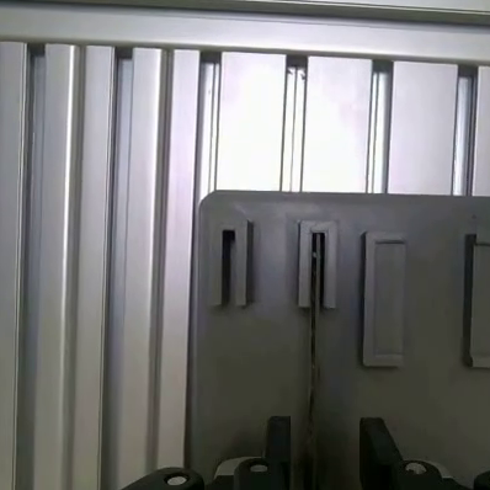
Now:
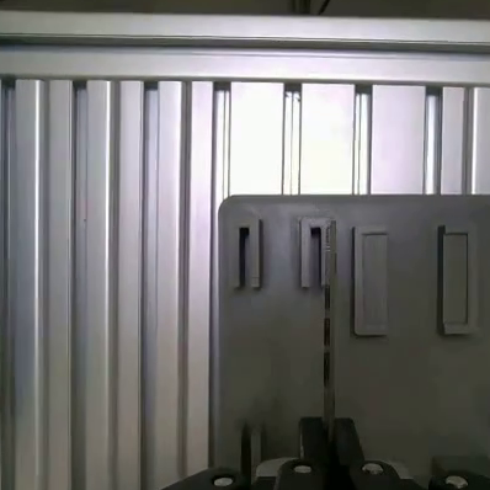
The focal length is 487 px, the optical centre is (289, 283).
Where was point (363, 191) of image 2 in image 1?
[378, 190]
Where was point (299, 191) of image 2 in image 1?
[301, 188]
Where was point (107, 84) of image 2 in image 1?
[71, 49]
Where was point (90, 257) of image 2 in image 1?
[44, 260]
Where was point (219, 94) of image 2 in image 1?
[207, 66]
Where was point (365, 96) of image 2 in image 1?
[383, 75]
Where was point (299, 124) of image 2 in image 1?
[303, 106]
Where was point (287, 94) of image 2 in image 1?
[290, 69]
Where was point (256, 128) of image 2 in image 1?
[251, 109]
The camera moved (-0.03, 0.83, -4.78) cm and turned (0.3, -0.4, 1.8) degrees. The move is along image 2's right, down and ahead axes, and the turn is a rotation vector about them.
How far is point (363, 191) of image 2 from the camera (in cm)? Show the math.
In image 1: (378, 190)
Lens distortion: small
Without the rotation = (378, 190) rotated by (-0.3, 0.4, -1.8) degrees = (378, 190)
Parallax in x = 378 - 363 = 15 px
Pixels from centre = 378 - 289 = 89 px
Depth = (focal length * move right - pixels from centre * move ahead) / parallax = (487 * (-0.03) - 89 * (-4.78)) / 15 = (-14.61 - (-425.42)) / 15 = 410.81 / 15 = 27.4 cm
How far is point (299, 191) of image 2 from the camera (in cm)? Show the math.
In image 1: (301, 188)
Lens distortion: small
Without the rotation = (301, 188) rotated by (-0.3, 0.4, -1.8) degrees = (301, 190)
Parallax in x = 301 - 299 = 2 px, too small to triangulate
Depth ≈ 27.1 cm
